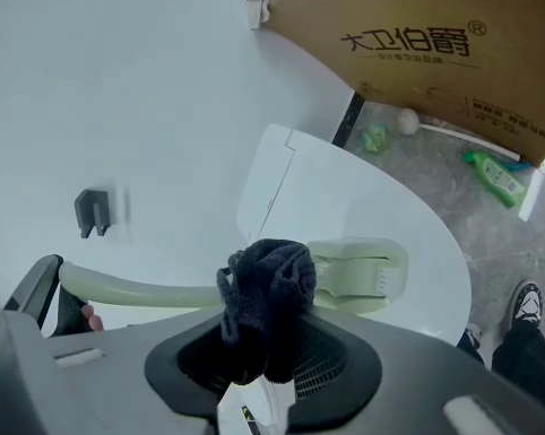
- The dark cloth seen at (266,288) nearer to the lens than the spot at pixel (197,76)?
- Yep.
